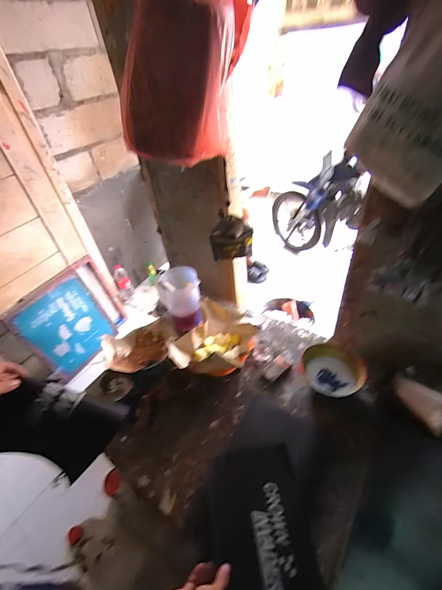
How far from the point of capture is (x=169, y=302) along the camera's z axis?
1052mm

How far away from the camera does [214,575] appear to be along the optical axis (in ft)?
1.643

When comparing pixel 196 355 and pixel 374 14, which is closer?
pixel 374 14

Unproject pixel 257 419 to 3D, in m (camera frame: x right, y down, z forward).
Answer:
(0.104, 0.353, 0.769)

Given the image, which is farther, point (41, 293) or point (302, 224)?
point (302, 224)

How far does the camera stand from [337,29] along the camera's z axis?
1.876 m

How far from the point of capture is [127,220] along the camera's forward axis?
223.3 cm

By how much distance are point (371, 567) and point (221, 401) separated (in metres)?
0.977

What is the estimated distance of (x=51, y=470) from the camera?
1.413m

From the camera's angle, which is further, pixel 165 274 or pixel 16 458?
pixel 16 458

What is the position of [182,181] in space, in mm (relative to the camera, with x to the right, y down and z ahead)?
(-132, -395, 937)

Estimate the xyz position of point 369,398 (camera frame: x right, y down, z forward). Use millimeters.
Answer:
(421, 292, 770)

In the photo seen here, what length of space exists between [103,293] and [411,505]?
2156 mm

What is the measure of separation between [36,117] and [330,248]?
2.387m

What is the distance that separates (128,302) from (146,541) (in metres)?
1.732

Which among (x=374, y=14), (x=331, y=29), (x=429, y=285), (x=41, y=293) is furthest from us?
(x=331, y=29)

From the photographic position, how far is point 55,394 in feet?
1.611

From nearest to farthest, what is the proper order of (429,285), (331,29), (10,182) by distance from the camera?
(429,285)
(10,182)
(331,29)

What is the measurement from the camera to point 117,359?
957mm

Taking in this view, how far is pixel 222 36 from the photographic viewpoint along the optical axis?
488mm

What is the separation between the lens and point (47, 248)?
1.621 m

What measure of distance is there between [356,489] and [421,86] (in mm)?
793

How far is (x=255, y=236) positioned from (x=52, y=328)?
2016 millimetres
